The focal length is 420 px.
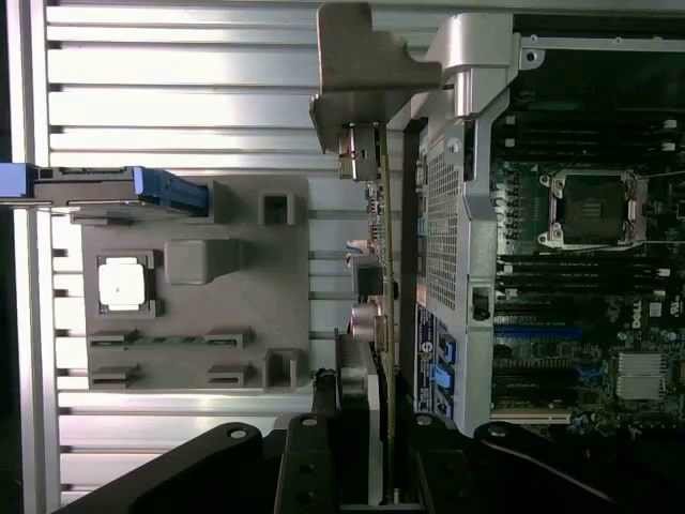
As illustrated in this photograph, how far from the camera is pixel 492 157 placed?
39.0cm

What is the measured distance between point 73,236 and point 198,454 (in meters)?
0.399

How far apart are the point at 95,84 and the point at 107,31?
5.1cm

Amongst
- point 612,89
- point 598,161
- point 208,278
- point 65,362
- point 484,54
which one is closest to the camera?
point 484,54

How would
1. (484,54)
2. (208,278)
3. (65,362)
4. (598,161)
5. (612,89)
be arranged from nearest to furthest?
(484,54)
(208,278)
(612,89)
(598,161)
(65,362)

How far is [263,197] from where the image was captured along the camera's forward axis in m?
0.367

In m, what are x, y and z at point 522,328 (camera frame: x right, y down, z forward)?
(0.173, 0.063, 0.400)

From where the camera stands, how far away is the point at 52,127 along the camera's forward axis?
1.335 feet

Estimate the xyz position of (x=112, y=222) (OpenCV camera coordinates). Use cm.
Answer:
(-20.8, -3.6, 38.0)

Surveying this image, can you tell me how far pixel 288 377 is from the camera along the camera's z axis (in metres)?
0.395

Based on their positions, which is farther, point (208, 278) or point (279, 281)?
point (279, 281)

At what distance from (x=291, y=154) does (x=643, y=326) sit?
378mm

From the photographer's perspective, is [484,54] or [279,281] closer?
[484,54]

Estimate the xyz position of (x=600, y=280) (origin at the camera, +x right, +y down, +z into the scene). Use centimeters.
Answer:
(24.7, 1.7, 39.8)

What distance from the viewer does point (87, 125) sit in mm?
406

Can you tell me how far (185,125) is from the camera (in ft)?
1.331

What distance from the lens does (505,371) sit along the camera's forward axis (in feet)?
1.324

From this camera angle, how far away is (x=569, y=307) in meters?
0.400

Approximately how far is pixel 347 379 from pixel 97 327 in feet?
1.192

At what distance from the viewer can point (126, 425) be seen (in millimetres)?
423

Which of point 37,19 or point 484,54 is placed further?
point 37,19

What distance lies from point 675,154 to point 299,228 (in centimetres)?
36.2

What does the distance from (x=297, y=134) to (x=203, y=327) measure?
20.8 cm
